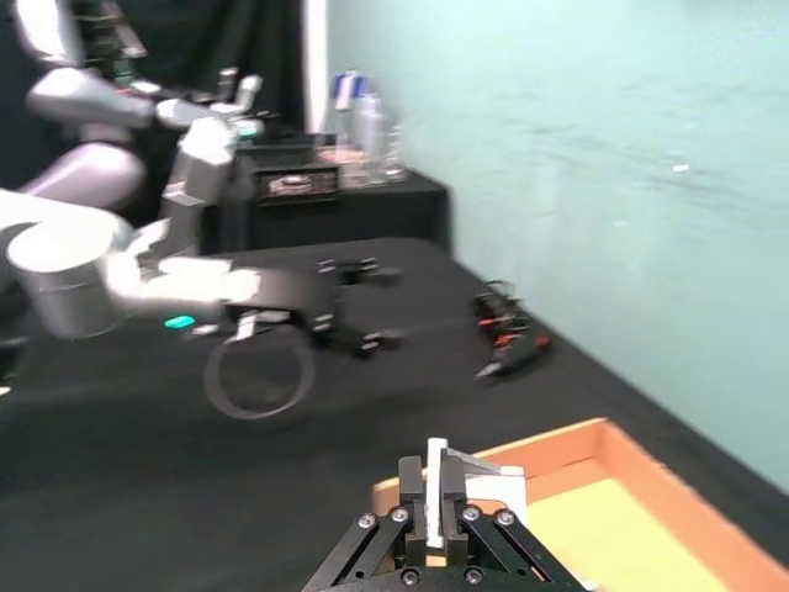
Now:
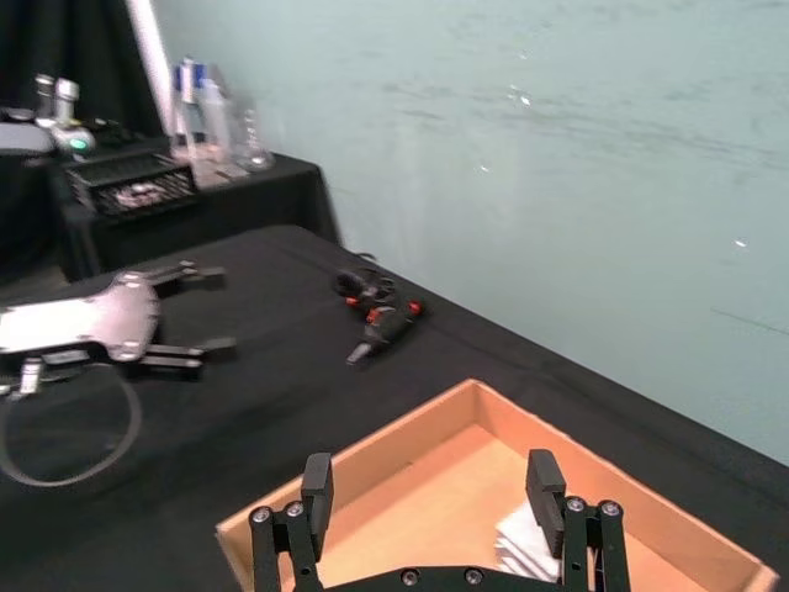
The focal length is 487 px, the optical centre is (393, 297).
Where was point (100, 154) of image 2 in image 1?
[264, 143]
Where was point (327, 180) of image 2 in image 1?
[454, 202]
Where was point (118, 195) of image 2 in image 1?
[273, 182]
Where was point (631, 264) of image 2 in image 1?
[762, 348]
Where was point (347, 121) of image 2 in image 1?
[488, 152]
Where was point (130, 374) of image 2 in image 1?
[313, 342]
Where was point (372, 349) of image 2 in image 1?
[499, 370]
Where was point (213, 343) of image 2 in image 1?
[389, 332]
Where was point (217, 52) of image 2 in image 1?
[376, 68]
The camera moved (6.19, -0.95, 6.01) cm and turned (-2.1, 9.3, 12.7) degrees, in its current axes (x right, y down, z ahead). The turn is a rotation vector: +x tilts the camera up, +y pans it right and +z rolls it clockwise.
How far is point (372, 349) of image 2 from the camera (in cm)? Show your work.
Same point in image 1: (499, 370)
Lens distortion: small
With the camera's turn undone = (499, 370) rotated by (2.1, -9.3, -12.7) degrees = (430, 335)
Parallax in x = 430 - 372 = 58 px
Pixels from centre = 430 - 393 = 37 px
Depth = (focal length * move right - pixels from centre * move ahead) / parallax = (487 * 6.19 - 37 * 6.01) / 58 = (3014.53 - 222.37) / 58 = 2792.16 / 58 = 48.1 cm
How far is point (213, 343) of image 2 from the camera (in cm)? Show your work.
Same point in image 1: (389, 332)
Lens distortion: small
With the camera's turn undone = (389, 332) rotated by (2.1, -9.3, -12.7) degrees = (316, 323)
Parallax in x = 316 - 213 = 103 px
Pixels from centre = 316 - 393 = -77 px
Depth = (focal length * move right - pixels from centre * move ahead) / parallax = (487 * 6.19 - (-77) * 6.01) / 103 = (3014.53 - (-462.77)) / 103 = 3477.3 / 103 = 33.8 cm
